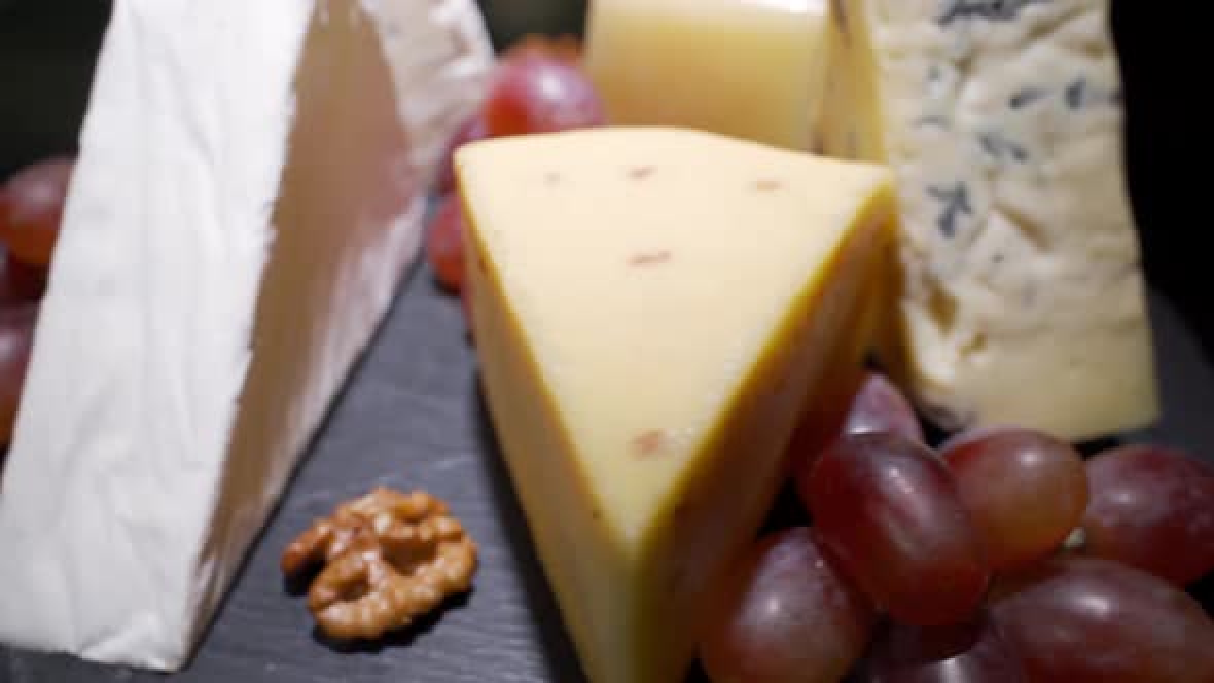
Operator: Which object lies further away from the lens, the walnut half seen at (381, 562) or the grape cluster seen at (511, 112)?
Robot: The grape cluster
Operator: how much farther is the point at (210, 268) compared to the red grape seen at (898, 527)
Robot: 3.4 centimeters
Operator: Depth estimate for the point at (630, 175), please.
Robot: 20.9 centimeters
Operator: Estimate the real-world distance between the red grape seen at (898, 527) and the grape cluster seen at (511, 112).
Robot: 10.7 centimeters
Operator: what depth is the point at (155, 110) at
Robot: 21.8 centimeters
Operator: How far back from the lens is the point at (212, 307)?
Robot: 20.8 centimeters
